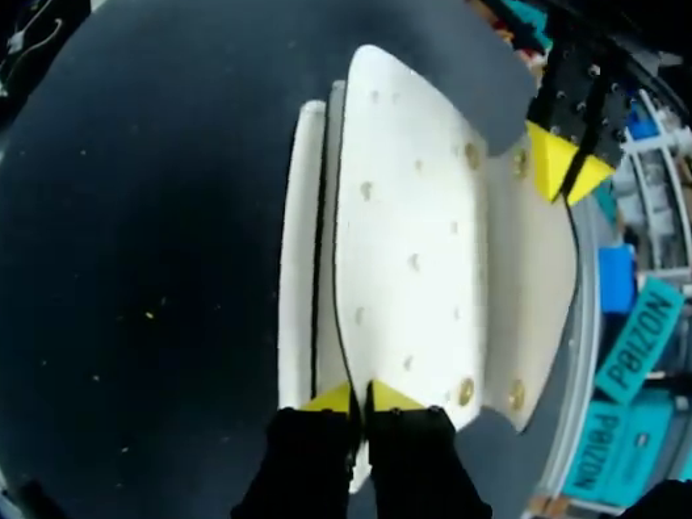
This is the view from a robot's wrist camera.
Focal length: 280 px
range to the bag seen at (407,225):
12.5 cm
real distance the bag seen at (407,225) to point (286,204):
6.6 cm
point (418,413) depth value:
7.4 cm
distance from point (500,172) to point (540,230):
5.4 cm
true distance point (418,413) to point (142,164):
16.3 cm
point (286,204) camera depth:
14.7 cm
